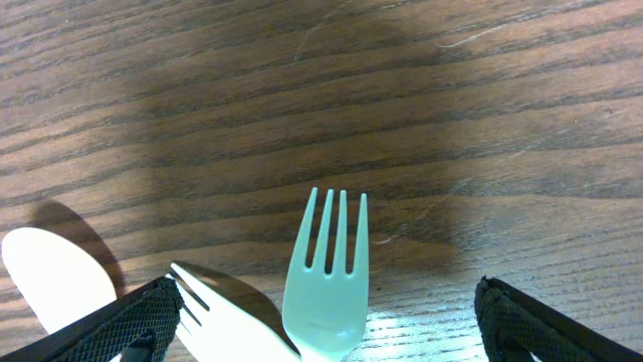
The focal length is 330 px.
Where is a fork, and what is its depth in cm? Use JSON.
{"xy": [325, 308], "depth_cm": 10.9}
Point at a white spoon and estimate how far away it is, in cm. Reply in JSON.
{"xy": [61, 280], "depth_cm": 12.5}
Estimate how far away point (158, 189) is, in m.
0.123
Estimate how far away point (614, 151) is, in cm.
10.5
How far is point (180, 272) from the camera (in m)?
0.124
